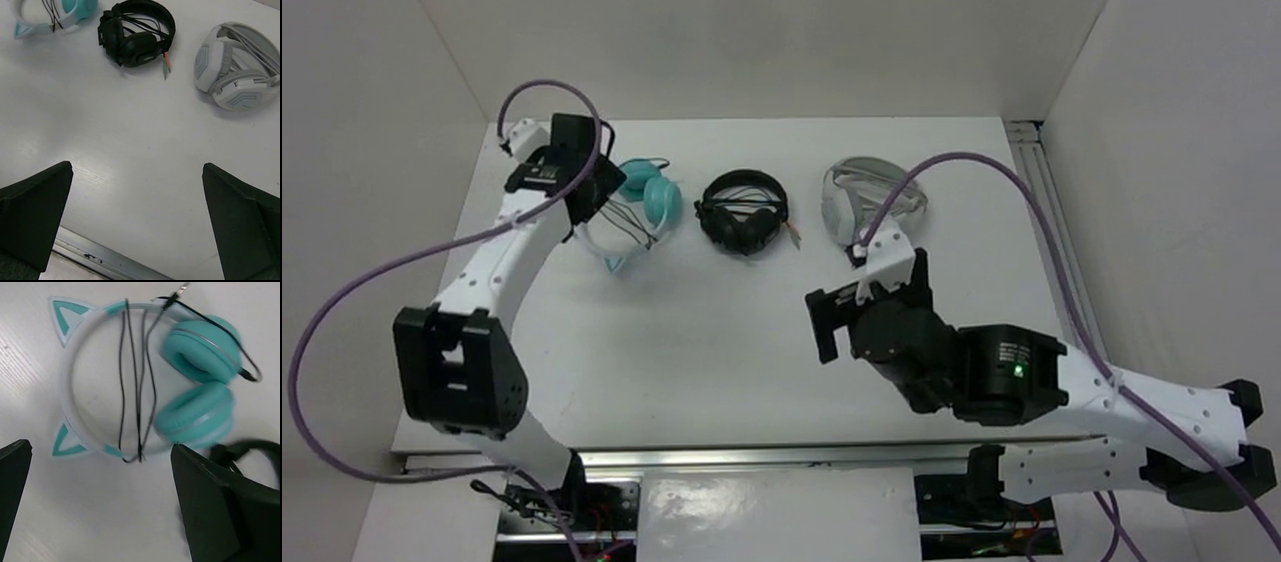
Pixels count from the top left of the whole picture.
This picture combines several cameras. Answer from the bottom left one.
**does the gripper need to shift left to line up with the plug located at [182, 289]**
No

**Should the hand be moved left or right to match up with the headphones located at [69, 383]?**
Aligning the TCP with the headphones located at [69, 383] requires a shift to the left.

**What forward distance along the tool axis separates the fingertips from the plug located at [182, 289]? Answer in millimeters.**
Depth-wise, along the approach, the plug located at [182, 289] lies in front of the fingers by 230mm.

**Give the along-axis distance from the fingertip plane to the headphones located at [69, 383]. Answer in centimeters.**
Along where the gripper points, the separation between its tips and the headphones located at [69, 383] is 13.6cm.

